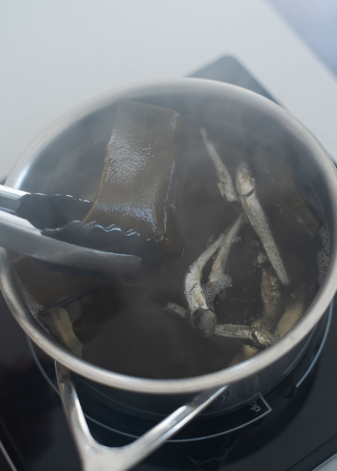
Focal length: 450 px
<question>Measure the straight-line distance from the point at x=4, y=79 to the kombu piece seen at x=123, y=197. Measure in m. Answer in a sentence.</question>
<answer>My estimate is 0.173 m.</answer>
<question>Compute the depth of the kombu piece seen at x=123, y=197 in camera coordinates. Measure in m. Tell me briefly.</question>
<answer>0.240 m from the camera.</answer>
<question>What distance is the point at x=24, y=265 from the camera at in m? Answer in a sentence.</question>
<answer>The depth is 0.225 m.</answer>
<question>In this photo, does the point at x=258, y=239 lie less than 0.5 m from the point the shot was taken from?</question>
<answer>Yes.</answer>
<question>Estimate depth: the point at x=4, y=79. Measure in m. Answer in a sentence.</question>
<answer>I'd estimate 0.342 m.</answer>
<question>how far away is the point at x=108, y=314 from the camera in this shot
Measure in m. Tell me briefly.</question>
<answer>Around 0.247 m.</answer>
